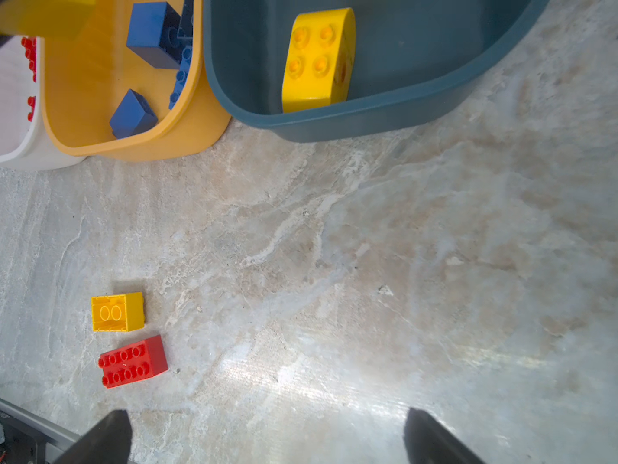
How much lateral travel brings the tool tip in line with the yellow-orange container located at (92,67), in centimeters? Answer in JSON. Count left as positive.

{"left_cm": 16.1}

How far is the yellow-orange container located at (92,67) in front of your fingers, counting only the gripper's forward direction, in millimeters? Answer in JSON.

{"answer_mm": 260}

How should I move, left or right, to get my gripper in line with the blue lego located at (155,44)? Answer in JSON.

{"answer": "left"}

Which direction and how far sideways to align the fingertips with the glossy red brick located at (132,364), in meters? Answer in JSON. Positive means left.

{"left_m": 0.121}

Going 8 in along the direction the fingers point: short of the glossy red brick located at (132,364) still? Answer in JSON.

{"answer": false}

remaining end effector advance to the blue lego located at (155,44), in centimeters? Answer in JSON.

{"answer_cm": 21.4}

